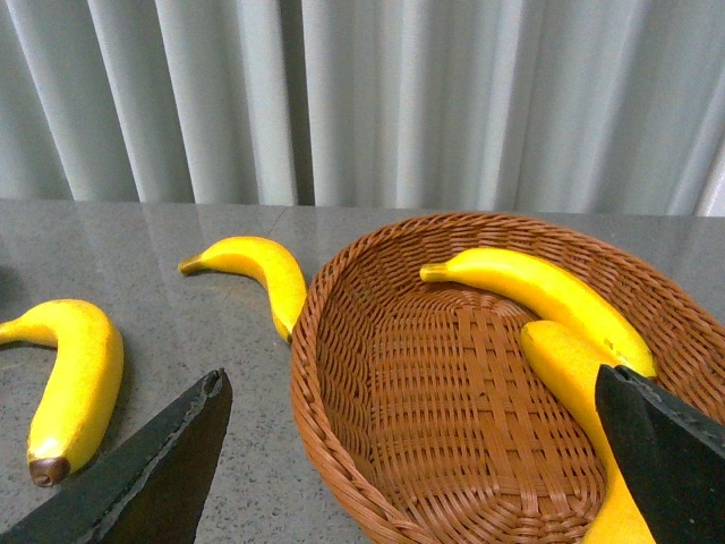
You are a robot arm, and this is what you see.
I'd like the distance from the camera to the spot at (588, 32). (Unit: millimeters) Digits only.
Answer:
520
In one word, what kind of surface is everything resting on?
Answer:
Countertop
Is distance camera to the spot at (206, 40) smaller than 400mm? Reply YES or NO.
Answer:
NO
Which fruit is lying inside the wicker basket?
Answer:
Bananas
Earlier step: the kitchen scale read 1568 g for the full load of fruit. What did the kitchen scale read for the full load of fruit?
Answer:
The scale read 1568 g.
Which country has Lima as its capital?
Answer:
Lima is the capital of Peru.
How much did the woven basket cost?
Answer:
Can't tell from the photo
